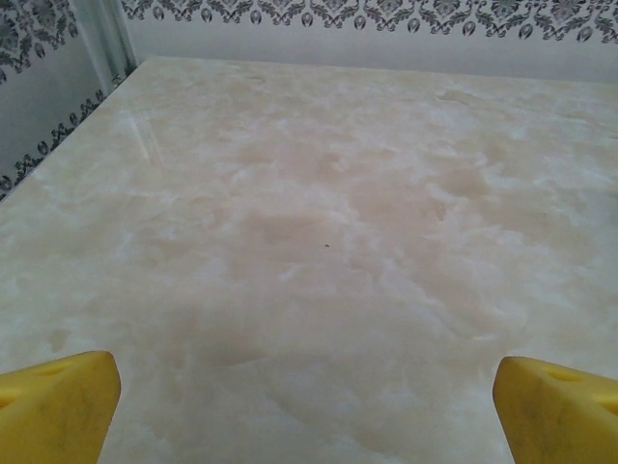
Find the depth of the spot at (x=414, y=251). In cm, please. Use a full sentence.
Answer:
The spot at (x=414, y=251) lies at roughly 25.2 cm from the camera.
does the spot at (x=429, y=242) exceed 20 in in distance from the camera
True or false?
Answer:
False
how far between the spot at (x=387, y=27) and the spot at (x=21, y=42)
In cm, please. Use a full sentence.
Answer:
Measured point to point, the spot at (x=387, y=27) and the spot at (x=21, y=42) are 37.6 cm apart.
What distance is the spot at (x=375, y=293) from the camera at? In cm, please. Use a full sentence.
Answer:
The spot at (x=375, y=293) appears at a camera distance of 23.0 cm.
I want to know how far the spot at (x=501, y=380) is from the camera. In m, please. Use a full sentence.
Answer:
The range from the camera to the spot at (x=501, y=380) is 0.091 m.
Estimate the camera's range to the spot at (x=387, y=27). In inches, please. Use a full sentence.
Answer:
In this image, the depth of the spot at (x=387, y=27) is roughly 16.8 in.
